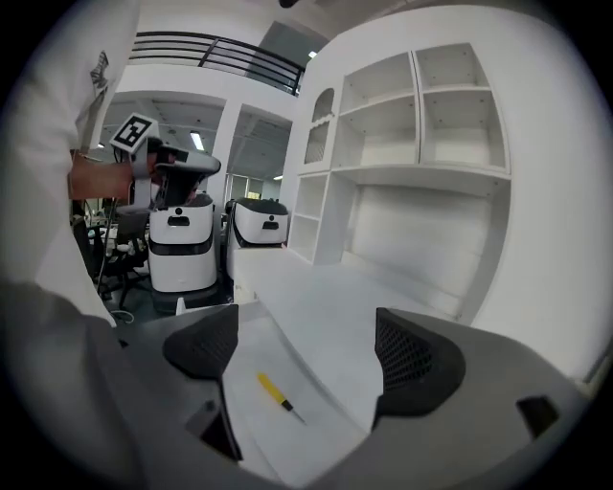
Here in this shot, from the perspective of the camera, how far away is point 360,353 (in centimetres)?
26.9

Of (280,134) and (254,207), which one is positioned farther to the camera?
(280,134)

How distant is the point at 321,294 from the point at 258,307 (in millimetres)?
235

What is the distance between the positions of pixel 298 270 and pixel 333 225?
0.309 metres

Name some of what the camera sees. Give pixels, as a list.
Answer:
- screwdriver [276,393]

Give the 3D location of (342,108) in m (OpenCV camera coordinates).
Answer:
(0.195, -0.703, 0.597)

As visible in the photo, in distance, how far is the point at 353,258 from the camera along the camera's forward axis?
0.832 m

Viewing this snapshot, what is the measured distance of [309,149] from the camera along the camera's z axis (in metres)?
0.782

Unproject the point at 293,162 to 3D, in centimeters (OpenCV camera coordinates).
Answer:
(-15.2, -96.2, 164.6)

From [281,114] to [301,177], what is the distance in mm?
1649

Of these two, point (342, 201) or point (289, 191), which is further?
point (289, 191)

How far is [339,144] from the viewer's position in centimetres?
65.2

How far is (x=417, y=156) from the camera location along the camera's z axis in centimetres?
36.0

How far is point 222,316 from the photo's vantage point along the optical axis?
66 millimetres

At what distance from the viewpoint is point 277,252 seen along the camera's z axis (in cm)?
88.8

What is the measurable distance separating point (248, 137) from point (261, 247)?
2.710 meters

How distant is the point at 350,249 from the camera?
0.920 m

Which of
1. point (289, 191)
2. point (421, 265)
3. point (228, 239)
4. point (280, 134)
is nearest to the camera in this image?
point (421, 265)
